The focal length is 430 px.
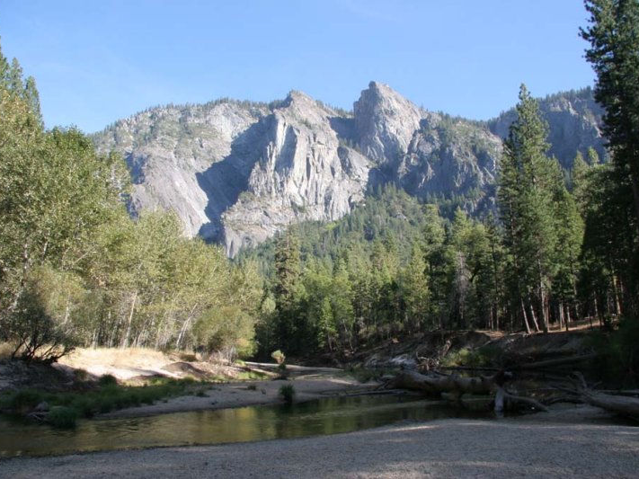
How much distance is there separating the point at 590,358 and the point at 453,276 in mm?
39122

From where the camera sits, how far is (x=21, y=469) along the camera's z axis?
29.8ft

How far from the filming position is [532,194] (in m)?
38.3

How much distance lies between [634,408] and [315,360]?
70.1 meters

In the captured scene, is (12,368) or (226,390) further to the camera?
(226,390)

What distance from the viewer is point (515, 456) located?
852 cm

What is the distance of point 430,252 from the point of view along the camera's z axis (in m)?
65.5

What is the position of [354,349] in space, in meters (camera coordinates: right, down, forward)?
(6.46, 20.20, 78.47)

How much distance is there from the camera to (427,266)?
72.4 m

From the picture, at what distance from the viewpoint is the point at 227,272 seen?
67.9 meters

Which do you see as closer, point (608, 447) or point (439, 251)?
point (608, 447)

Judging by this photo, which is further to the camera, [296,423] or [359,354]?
[359,354]

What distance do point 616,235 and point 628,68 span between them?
504 inches

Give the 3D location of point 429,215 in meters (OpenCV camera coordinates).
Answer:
(18.73, -4.13, 72.85)

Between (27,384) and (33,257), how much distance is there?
10206 mm

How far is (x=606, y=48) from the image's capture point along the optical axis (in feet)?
83.4

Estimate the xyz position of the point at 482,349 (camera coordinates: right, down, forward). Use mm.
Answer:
(13035, 8790, 34190)

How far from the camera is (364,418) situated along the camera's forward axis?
18.5 m

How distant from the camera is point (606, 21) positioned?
25152 millimetres

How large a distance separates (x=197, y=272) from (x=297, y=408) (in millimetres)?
27041

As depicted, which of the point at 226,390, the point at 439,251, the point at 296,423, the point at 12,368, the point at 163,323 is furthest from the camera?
the point at 439,251

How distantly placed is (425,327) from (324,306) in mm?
18038

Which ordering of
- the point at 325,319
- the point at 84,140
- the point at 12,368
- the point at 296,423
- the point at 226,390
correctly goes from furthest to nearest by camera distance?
1. the point at 325,319
2. the point at 84,140
3. the point at 226,390
4. the point at 12,368
5. the point at 296,423
